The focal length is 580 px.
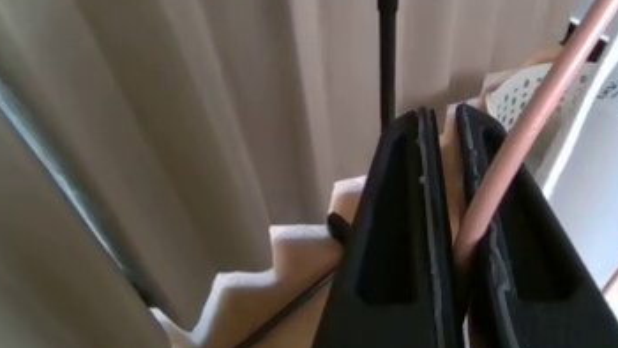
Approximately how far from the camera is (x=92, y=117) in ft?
2.799

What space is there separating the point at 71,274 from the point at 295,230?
531 mm

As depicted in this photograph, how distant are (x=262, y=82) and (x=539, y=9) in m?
0.815

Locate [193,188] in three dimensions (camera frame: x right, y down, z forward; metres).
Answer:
(-0.208, 0.026, 1.102)

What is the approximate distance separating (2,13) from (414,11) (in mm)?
716

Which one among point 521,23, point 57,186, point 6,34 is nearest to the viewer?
point 6,34

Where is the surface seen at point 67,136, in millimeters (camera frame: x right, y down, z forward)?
(-319, -51, 824)

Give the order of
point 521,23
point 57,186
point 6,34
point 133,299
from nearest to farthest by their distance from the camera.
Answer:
1. point 6,34
2. point 57,186
3. point 133,299
4. point 521,23

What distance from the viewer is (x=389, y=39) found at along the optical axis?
2.460ft

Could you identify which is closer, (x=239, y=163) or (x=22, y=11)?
(x=22, y=11)

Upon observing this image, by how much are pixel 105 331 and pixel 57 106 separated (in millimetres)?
527

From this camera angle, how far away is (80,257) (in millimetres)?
978

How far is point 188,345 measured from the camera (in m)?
1.282

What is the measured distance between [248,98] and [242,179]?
0.558 feet

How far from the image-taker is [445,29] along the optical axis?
1220 mm

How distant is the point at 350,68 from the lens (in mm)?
1140

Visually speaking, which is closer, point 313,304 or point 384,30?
point 384,30

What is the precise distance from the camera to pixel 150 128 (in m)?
0.975

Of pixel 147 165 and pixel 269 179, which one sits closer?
pixel 147 165

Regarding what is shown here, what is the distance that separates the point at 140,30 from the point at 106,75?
8.6 centimetres

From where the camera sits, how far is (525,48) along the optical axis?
1497mm

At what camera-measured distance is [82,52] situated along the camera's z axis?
0.809 metres

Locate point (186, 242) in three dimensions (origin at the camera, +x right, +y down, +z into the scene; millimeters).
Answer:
(-233, 134, 1170)
